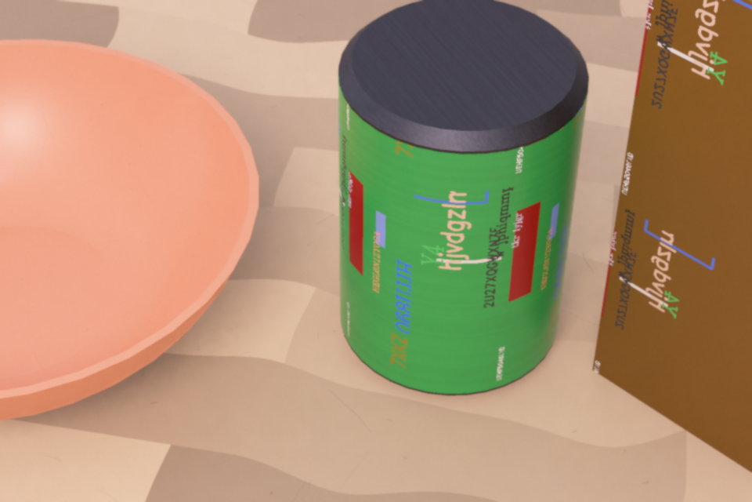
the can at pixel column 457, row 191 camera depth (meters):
0.45
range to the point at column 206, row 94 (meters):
0.55
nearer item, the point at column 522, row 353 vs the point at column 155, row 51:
point at column 522, row 353
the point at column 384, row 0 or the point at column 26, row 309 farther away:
point at column 384, row 0
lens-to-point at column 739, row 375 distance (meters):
0.47
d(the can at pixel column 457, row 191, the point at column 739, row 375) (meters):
0.10
